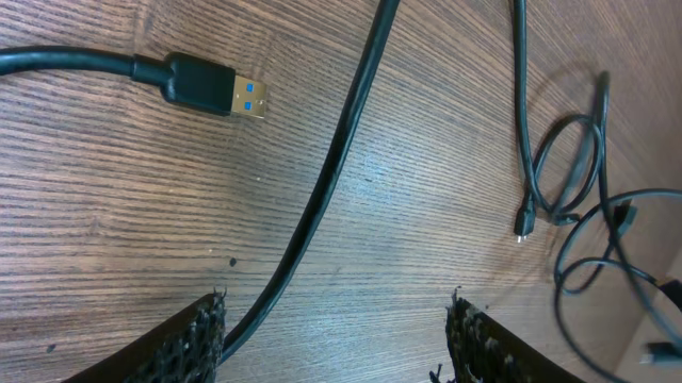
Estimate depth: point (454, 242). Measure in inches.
8.8

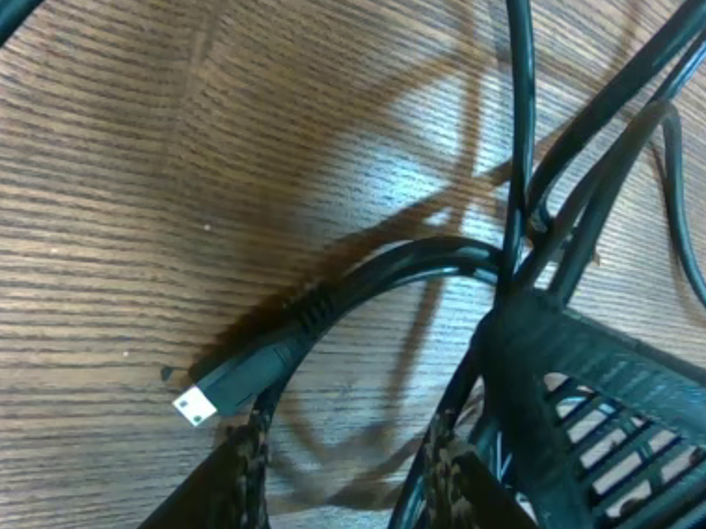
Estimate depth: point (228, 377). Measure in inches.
5.5

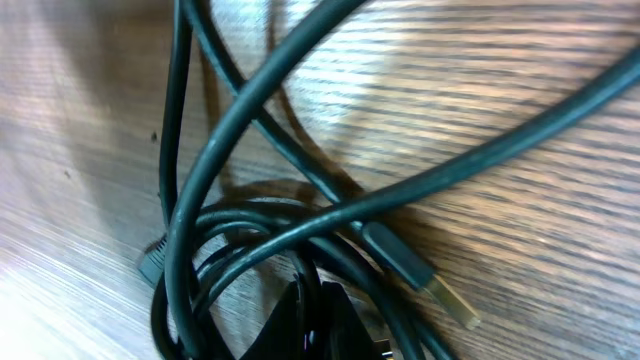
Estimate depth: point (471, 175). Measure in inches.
3.0

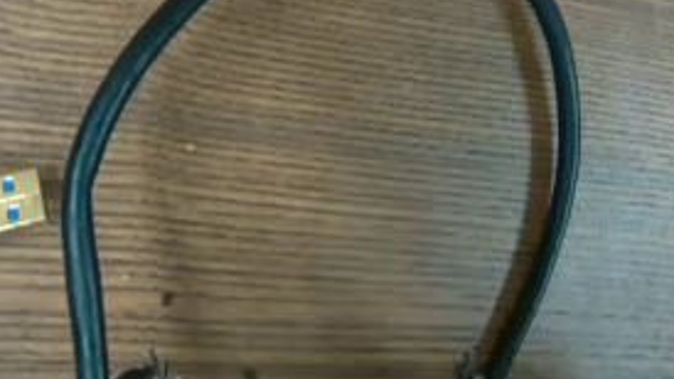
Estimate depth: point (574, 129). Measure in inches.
8.4

